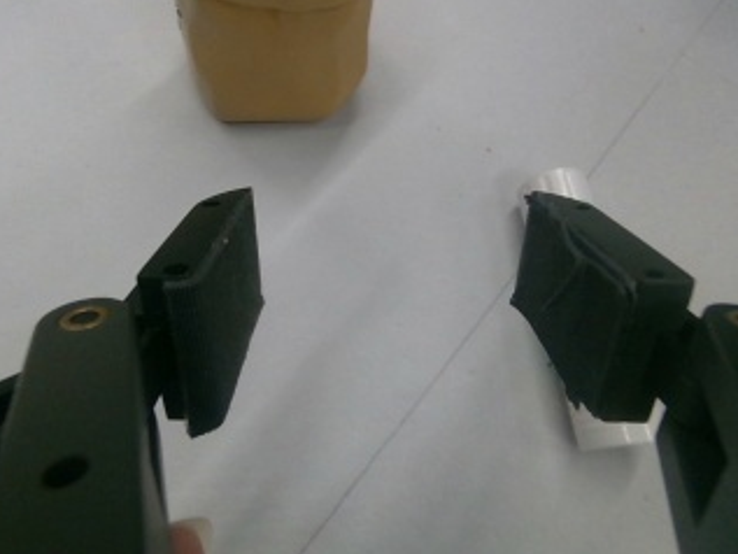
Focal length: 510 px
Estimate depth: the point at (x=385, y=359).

17.4 cm.

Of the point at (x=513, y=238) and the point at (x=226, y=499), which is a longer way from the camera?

It would be the point at (x=513, y=238).

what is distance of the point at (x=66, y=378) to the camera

Maybe 6.4 cm.

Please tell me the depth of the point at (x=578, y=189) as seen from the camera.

That's 18.5 cm.

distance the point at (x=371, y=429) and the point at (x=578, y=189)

That's roughly 11.3 cm.

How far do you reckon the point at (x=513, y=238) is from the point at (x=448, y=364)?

It's about 6.0 cm.

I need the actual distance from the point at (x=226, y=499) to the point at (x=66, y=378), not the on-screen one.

It comes to 10.0 cm.

